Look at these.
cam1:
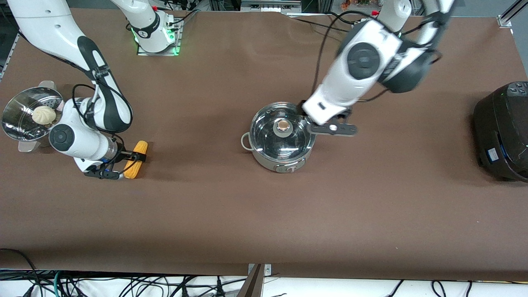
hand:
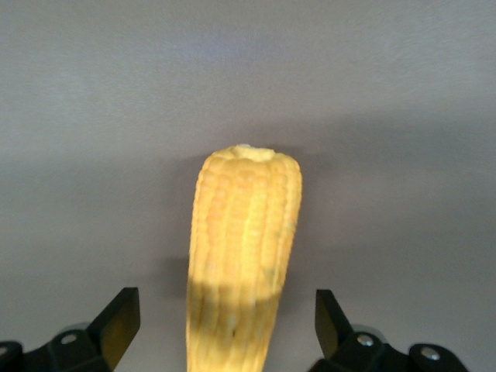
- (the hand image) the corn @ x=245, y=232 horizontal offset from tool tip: right by 0.9 cm
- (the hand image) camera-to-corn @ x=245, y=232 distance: 12.6 cm
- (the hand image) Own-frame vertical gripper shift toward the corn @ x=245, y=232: up
